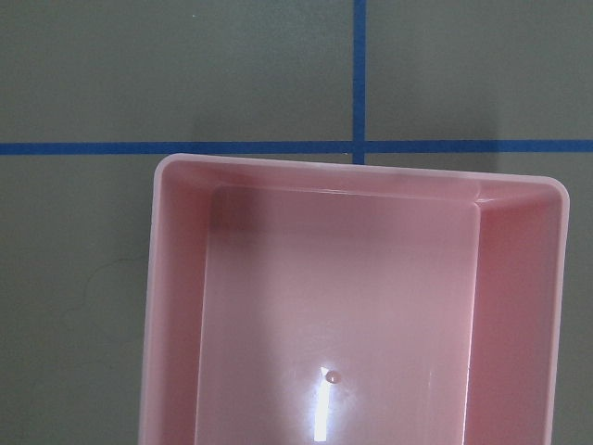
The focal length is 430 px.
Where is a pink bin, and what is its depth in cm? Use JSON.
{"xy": [345, 305], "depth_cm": 35.3}
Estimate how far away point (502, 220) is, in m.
0.318
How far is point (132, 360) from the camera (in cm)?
36.2
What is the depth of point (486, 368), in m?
0.329
